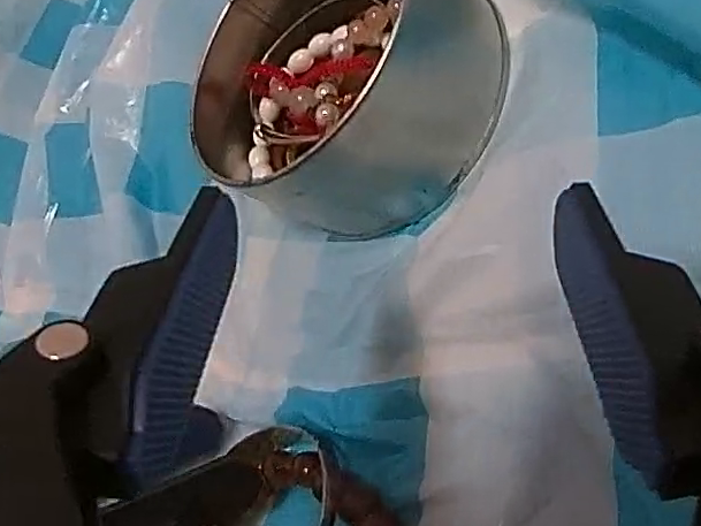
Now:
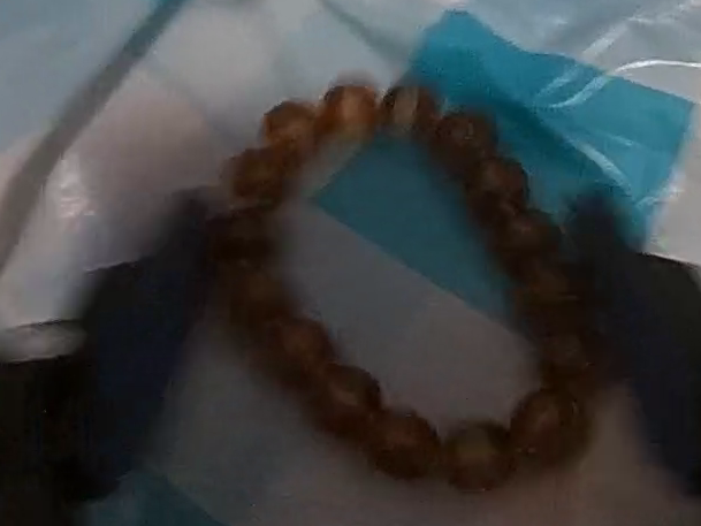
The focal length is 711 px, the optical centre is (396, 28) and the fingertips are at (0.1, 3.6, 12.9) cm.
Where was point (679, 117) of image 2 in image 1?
[420, 389]
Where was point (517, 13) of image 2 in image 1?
[320, 373]
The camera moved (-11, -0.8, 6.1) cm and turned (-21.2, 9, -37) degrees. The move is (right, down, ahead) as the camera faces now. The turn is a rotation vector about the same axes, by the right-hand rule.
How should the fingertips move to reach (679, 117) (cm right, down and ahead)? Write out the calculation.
Same point in image 1: (420, 389)
Lens distortion: too large to triangulate
Depth ≈ 12.2 cm
Right of the camera ≈ 5.2 cm
Down from the camera ≈ 1.6 cm
Offset = (right, down, depth) − fingertips = (5.2, 1.6, 12.2) − (0.1, 3.6, 12.9) = (5.1, -2.0, -0.7) cm
If I closed now, would that point be between the fingertips? no
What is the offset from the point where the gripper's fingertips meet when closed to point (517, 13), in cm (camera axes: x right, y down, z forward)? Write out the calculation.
Same point in image 1: (320, 373)
Lens distortion: significant, but it mostly cancels in the depth
Without the rotation = (320, 373) rotated by (21.2, -9, 37) degrees = (114, -31)
Disparity in x = 114 − 517 = -403 px
Pixels from centre = 114 − 396 = -282 px
Depth = (focal length × move right − pixels from centre × move ahead) / disparity = (711 × (-11) − (-282) × 6.1) / (-403) = (-7821 − (-1720.2)) / (-403) = -6100.8 / (-403) = 15.1 cm
Right of the camera = (x − centre x) × depth / focal length = (517 − 396) × 15.1 / 711 = 2.6 cm
Down from the camera = (y − centre y) × depth / focal length = (13 − 28) × 15.1 / 711 = -0.3 cm
Offset = (right, down, depth) − fingertips = (2.6, -0.3, 15.1) − (0.1, 3.6, 12.9) = (2.5, -3.9, 2.2) cm
If I closed now, would that point be between the fingertips? no
